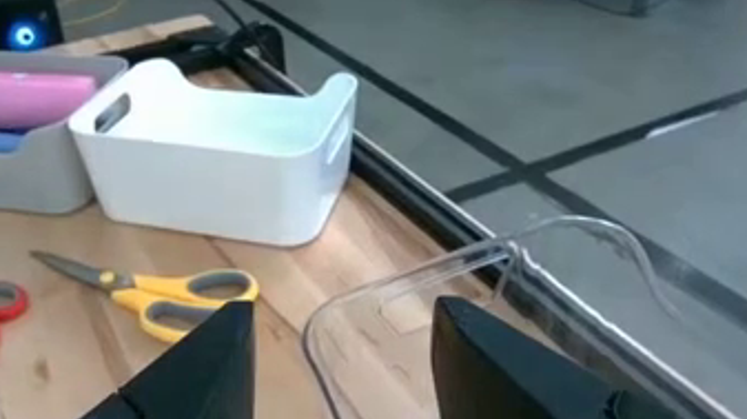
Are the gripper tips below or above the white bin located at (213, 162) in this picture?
Below
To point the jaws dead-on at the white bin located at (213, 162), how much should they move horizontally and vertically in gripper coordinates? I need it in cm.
6.5 centimeters to the left, 8.2 centimeters down
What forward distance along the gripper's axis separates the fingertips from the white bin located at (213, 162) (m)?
Approximately 0.382 meters
